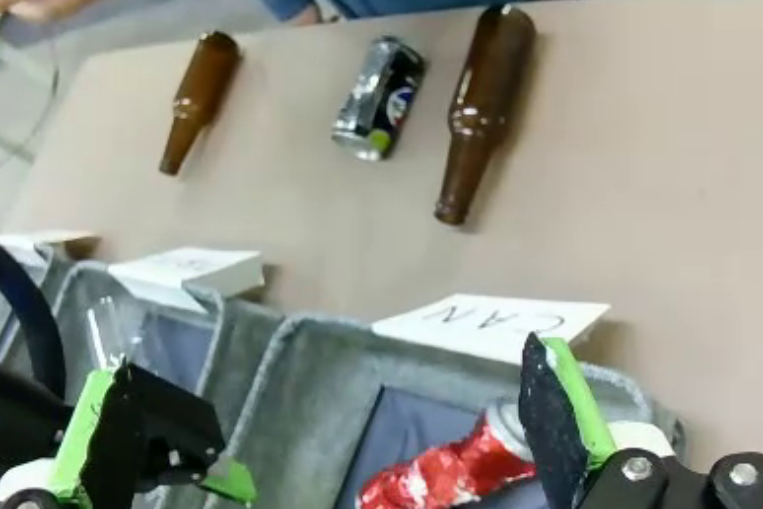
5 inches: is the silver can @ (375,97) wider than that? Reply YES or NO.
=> NO
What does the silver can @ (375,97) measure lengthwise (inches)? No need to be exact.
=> close to 4 inches
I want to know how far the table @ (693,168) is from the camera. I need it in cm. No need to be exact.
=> Around 47 centimeters.
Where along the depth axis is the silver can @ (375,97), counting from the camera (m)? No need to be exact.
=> Roughly 0.66 meters.
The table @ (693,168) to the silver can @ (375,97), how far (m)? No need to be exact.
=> About 0.30 meters apart.
